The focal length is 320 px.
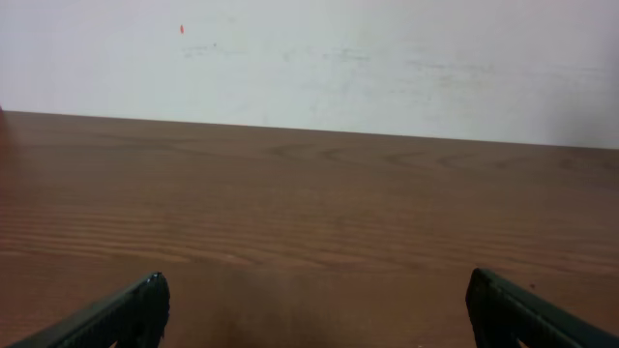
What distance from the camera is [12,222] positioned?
34.3 centimetres

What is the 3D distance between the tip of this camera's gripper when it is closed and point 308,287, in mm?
219

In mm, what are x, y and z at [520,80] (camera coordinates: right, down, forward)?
(396, -179, 590)

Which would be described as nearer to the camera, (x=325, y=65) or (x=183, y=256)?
(x=183, y=256)

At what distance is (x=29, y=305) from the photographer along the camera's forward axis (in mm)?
261

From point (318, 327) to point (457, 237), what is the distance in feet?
0.698

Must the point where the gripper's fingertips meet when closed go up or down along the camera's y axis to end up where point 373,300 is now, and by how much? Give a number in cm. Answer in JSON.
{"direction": "down", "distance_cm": 8.4}

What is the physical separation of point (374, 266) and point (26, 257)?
347mm

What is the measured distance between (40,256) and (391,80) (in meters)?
0.561

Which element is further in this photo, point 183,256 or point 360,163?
point 360,163

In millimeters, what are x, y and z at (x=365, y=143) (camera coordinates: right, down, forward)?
(100, -59, 590)

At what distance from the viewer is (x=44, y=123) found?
561 millimetres

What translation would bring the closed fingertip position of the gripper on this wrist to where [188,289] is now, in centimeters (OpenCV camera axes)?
(-11.3, 7.2, 19.3)

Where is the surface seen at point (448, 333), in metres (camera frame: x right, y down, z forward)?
(0.118, 0.138, 0.269)

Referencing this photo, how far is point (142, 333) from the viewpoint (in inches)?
3.26

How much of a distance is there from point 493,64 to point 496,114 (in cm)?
10.3

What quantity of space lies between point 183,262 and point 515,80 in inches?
25.25

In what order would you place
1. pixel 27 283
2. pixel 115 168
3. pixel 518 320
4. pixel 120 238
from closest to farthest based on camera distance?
1. pixel 518 320
2. pixel 27 283
3. pixel 120 238
4. pixel 115 168

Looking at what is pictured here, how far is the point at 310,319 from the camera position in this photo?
272 mm

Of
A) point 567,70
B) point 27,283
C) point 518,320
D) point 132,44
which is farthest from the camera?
point 567,70

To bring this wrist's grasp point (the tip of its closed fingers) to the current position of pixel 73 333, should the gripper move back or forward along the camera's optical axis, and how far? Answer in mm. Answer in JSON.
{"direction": "back", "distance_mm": 35}

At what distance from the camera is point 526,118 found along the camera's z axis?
629mm

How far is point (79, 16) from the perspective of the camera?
0.516m

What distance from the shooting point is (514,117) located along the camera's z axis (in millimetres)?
627

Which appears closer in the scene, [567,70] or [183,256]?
[183,256]

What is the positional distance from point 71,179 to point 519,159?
735 mm

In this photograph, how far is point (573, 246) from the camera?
15.06 inches
